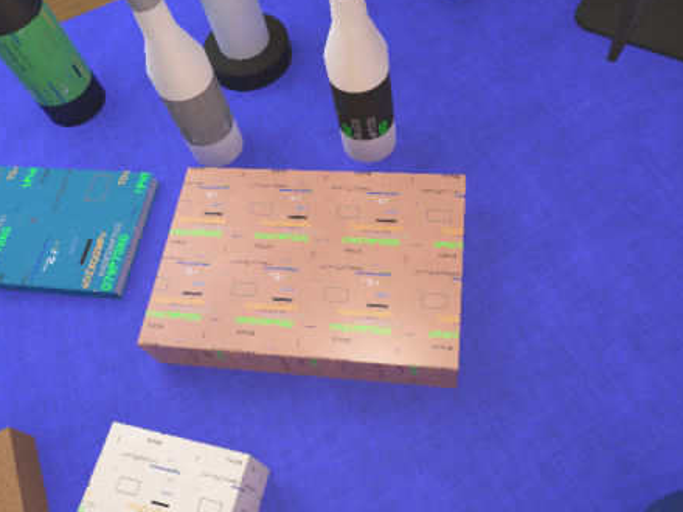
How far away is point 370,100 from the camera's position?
0.62 metres

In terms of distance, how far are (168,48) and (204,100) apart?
0.07 m

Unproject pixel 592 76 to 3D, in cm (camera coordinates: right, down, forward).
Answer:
(28.3, -20.2, 71.8)

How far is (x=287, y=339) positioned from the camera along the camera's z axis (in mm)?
564

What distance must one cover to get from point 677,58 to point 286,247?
0.49m

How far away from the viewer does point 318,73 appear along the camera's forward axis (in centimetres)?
77.6

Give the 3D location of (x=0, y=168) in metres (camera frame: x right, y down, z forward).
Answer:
(-0.399, -0.103, 0.750)

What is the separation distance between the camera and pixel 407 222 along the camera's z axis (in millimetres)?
601

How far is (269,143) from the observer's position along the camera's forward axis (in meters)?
0.74

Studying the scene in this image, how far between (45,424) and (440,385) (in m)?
0.37

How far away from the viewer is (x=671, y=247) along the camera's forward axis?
61.4 centimetres

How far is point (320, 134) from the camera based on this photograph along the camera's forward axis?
73.3 cm

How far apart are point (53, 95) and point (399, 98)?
1.320ft

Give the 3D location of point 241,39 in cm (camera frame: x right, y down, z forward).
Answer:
(-11.5, -24.9, 72.9)

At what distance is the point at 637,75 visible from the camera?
2.332 feet

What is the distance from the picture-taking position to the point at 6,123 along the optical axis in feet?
2.65

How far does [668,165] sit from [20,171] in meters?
0.71
